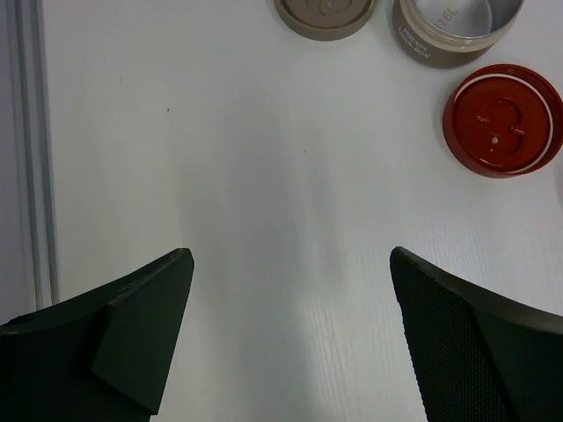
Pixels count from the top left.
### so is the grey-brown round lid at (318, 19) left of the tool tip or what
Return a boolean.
false

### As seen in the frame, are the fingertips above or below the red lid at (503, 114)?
The fingertips appear below the red lid at (503, 114) in the frame.

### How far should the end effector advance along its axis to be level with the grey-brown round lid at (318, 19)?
That'd be 31.0 cm.

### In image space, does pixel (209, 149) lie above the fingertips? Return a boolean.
True.

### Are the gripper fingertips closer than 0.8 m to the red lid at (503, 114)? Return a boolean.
true

